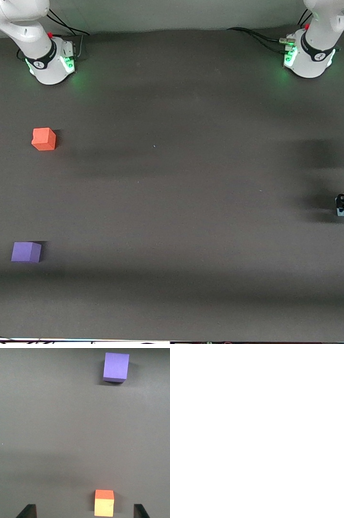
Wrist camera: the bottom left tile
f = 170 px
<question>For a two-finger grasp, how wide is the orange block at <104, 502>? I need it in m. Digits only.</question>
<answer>0.061</answer>
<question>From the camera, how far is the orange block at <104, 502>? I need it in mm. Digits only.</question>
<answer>517</answer>
